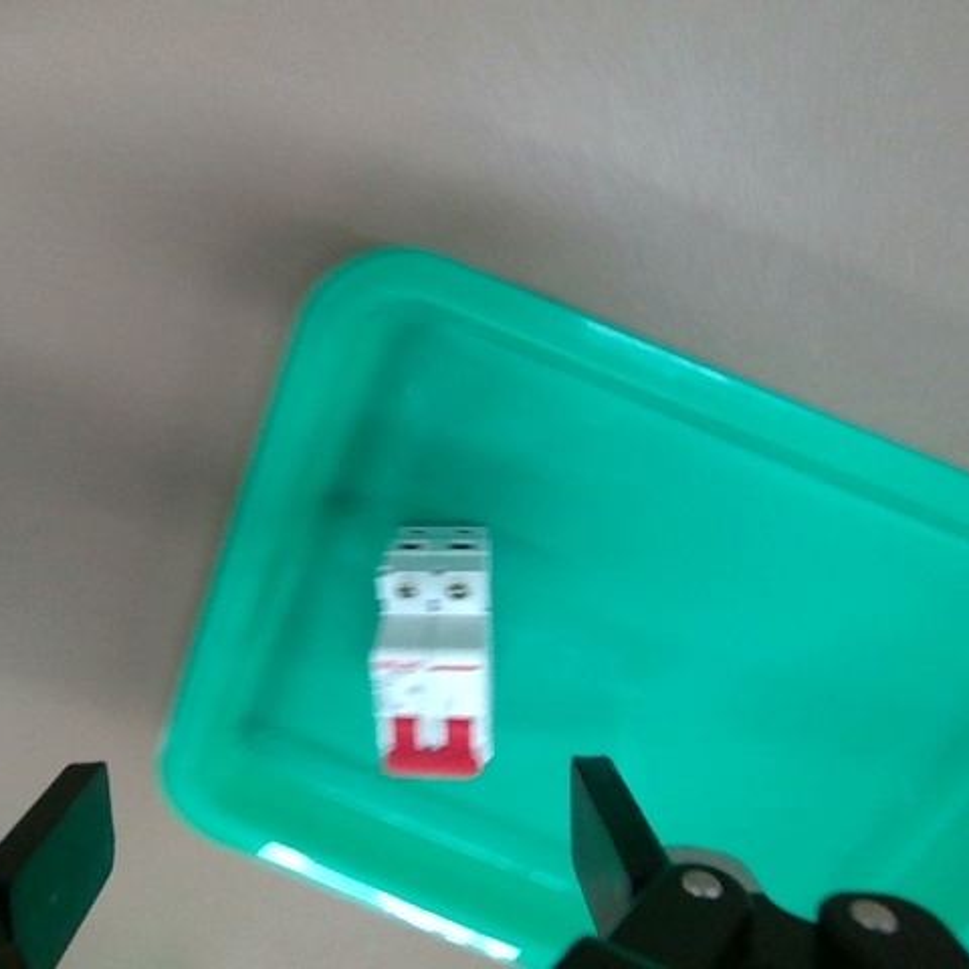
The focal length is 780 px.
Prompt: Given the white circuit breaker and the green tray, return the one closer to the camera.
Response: the white circuit breaker

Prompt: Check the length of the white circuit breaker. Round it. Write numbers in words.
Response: nine centimetres

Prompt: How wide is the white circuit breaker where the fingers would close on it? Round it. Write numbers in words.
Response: four centimetres

